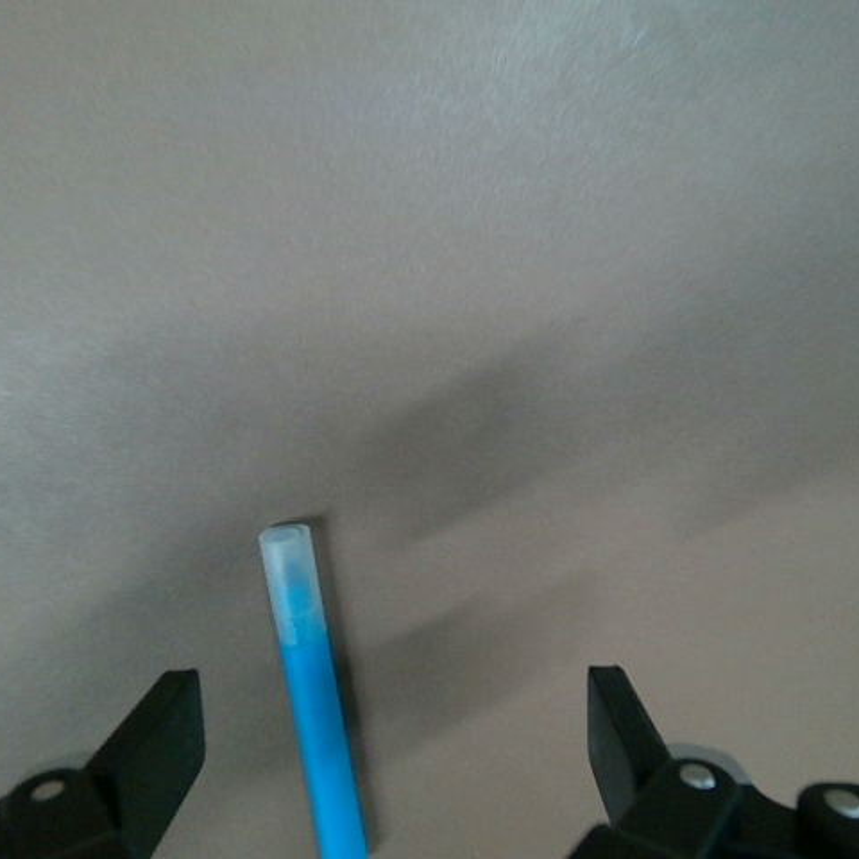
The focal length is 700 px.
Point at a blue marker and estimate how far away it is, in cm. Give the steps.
Pixel: (287, 544)
Opposite edges: (290, 698), (337, 689)
Size in the image = sqrt((337 - 290)^2 + (698 - 689)^2) = 48 px
Actual size ≈ 1.5 cm
Depth = focal length * actual size / size in the image = 700 * 1.5 / 48 = 21.9 cm
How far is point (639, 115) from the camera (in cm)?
18.9
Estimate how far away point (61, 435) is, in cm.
20.6
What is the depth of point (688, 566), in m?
0.226
